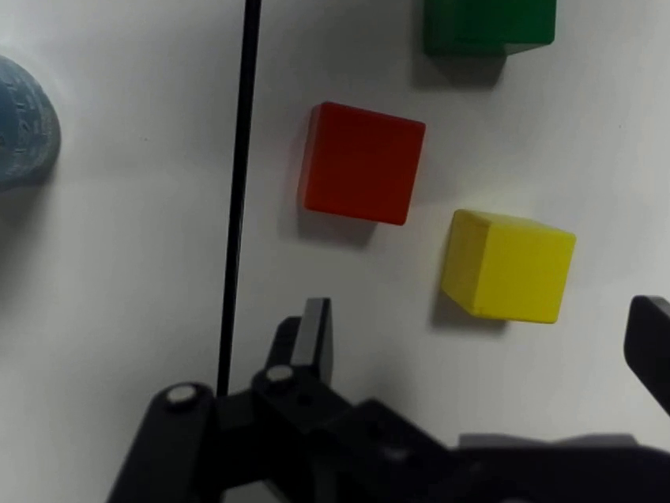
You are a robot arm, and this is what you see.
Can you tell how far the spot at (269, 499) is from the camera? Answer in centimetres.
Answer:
approx. 33.5 centimetres
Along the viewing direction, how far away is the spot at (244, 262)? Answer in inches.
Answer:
approx. 11.9 inches
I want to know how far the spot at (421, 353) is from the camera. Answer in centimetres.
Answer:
approx. 32.8 centimetres
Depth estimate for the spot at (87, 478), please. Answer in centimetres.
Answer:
approx. 31.8 centimetres
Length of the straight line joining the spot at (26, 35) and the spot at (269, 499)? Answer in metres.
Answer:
approx. 0.283 metres
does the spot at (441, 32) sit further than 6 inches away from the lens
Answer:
yep
